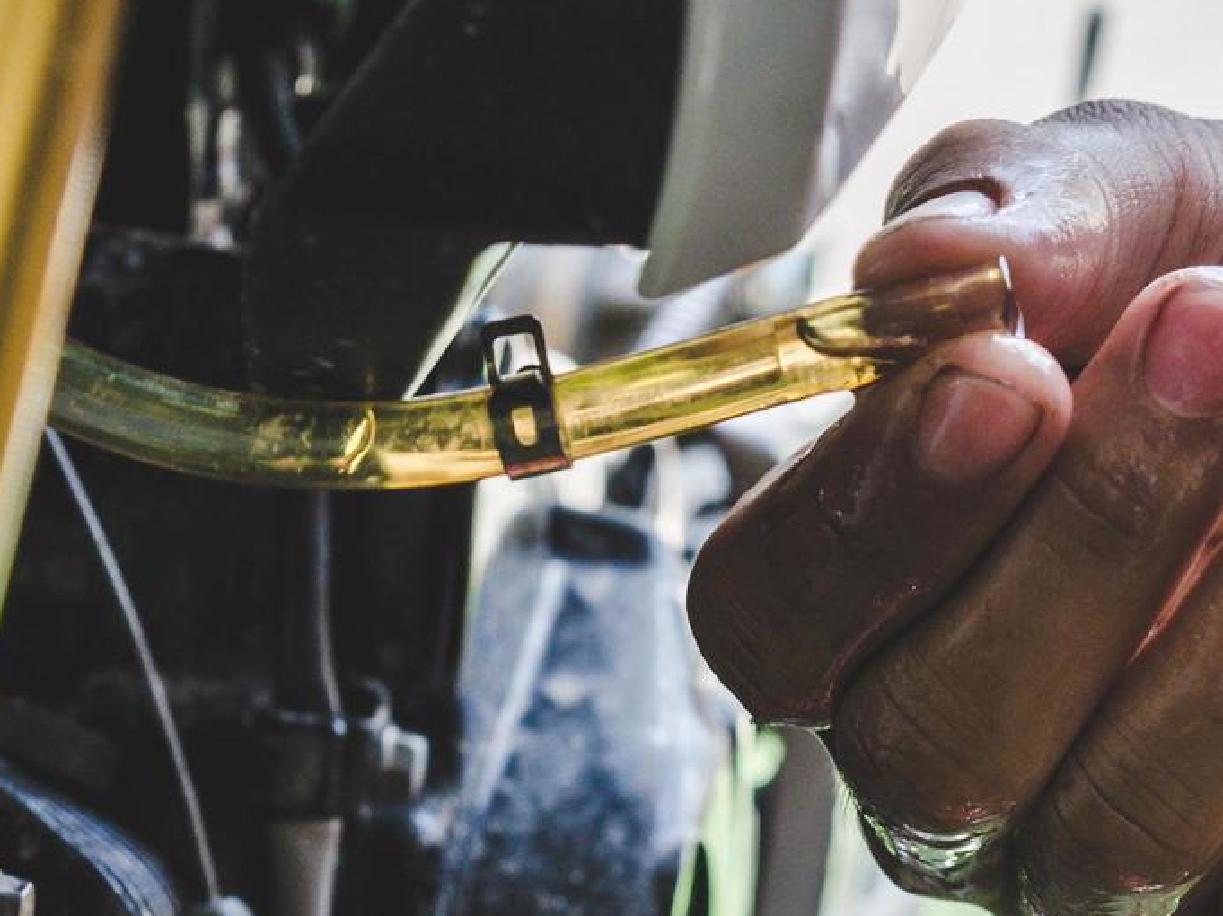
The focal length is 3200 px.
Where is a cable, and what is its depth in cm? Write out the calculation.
Location: (144, 660)
Edges: (52, 431), (212, 900)
Apparent size = sqrt((212 - 52)^2 + (900 - 431)^2) = 496 px
Actual size ≈ 6.6 cm
Depth = focal length * actual size / apparent size = 3200 * 6.6 / 496 = 42.6 cm
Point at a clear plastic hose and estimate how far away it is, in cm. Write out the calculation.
Location: (523, 405)
Edges: (61, 430), (1019, 325)
Apparent size = sqrt((1019 - 61)^2 + (430 - 325)^2) = 964 px
Actual size ≈ 10.4 cm
Depth = focal length * actual size / apparent size = 3200 * 10.4 / 964 = 34.5 cm
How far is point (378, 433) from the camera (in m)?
0.350
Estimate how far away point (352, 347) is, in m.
0.372
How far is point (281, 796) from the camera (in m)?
0.429
